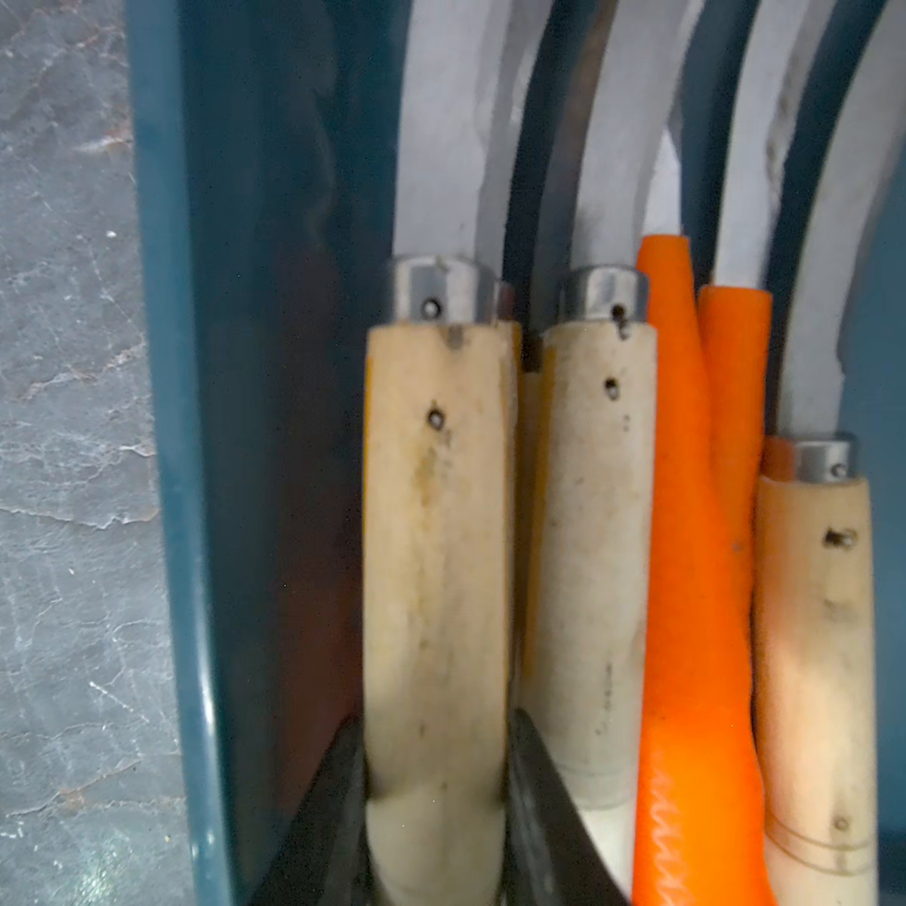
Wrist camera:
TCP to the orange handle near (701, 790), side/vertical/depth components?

That's 2.1 in right, 0.6 in down and 0.0 in forward.

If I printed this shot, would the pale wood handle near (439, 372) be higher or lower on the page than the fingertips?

In the shot, the pale wood handle near (439, 372) appears higher than the fingertips.

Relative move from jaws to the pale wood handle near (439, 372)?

Move 0.0 in right, 2.6 in up and 0.1 in forward.

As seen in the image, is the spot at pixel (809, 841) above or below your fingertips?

In the image, the spot at pixel (809, 841) is below the fingertips.

